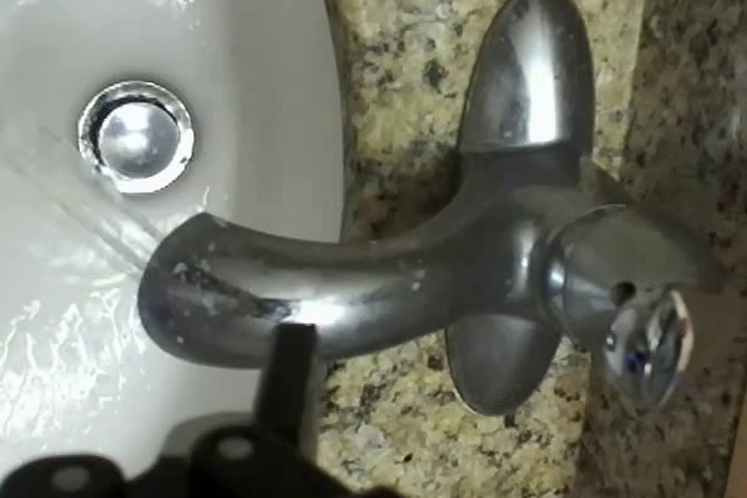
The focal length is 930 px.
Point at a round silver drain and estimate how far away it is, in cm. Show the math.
Pixel: (135, 130)
Opposite edges: (97, 93), (178, 175)
Size in the image = sqrt((178 - 97)^2 + (175 - 93)^2) = 115 px
Actual size: about 5.2 cm
Depth = focal length * actual size / size in the image = 930 * 5.2 / 115 = 42.1 cm
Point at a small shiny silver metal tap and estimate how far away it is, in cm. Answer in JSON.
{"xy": [540, 263], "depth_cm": 27.7}
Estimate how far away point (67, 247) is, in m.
0.429
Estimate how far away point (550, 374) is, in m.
0.376
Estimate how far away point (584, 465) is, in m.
0.394
